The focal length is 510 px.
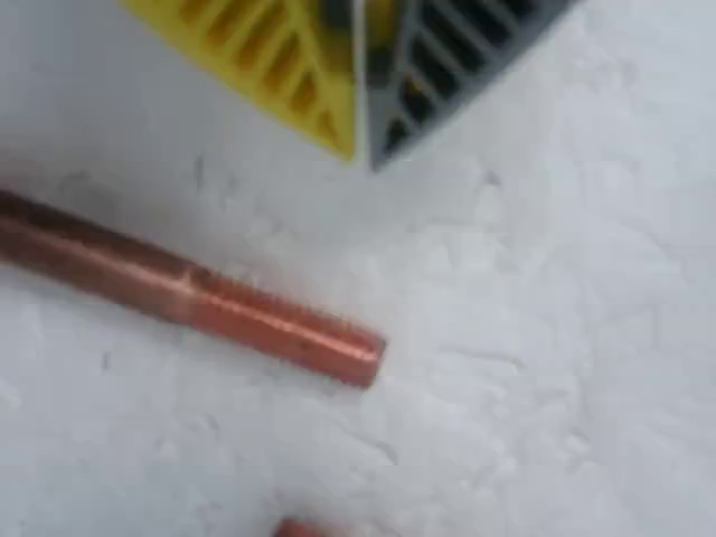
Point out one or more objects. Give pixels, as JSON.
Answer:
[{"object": "bare copper bolt", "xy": [191, 295]}]

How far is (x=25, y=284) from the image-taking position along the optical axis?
0.517 feet
